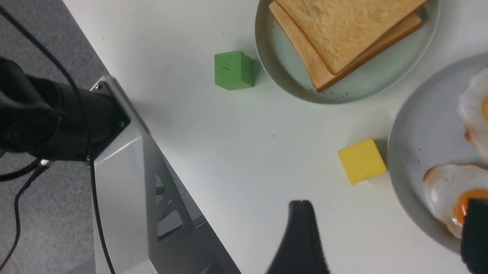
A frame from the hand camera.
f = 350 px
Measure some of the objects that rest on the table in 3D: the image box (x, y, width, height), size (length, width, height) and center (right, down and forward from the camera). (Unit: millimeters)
- green cube: [215, 51, 39, 39], [38, 35, 37], [-8, -75, 407] mm

